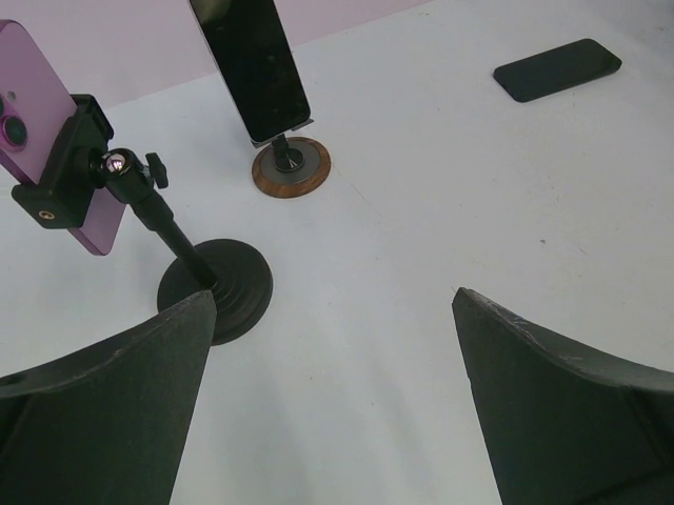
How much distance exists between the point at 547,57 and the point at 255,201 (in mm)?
426

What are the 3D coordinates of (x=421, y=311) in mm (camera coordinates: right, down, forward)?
(73, 51, 371)

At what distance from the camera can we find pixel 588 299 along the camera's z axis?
36.1cm

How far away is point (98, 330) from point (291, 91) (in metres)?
0.301

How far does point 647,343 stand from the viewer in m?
0.336

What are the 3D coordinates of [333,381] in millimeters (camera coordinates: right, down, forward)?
(-6, 106, 346)

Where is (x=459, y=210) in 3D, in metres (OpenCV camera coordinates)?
(0.123, -0.047, 0.426)

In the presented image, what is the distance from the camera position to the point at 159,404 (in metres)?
0.103

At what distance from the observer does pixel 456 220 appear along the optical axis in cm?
42.0

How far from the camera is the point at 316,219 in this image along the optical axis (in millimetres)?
440

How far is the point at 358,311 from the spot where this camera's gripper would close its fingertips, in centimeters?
23.2

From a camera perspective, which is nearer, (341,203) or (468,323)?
(468,323)

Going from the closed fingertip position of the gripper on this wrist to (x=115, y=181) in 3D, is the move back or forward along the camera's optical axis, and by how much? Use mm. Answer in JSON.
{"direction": "forward", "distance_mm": 105}

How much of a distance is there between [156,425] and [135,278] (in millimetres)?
364

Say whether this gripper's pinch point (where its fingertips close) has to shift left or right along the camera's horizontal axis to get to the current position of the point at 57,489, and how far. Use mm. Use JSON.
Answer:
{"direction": "left", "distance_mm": 46}

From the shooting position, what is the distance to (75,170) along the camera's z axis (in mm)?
247

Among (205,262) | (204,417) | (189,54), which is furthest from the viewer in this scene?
(189,54)

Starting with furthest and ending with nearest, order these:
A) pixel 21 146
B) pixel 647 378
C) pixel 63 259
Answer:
pixel 63 259 > pixel 21 146 > pixel 647 378

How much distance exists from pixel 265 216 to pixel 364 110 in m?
0.196

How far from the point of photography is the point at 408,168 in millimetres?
464

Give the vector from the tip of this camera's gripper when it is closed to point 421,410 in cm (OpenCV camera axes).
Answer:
(6.7, 10.6, 17.7)

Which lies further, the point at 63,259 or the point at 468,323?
the point at 63,259

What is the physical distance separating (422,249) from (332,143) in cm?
18.5

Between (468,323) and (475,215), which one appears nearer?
(468,323)

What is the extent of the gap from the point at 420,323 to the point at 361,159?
0.696 feet

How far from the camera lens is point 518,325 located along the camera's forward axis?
11.3 centimetres

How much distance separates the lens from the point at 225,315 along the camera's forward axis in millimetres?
374
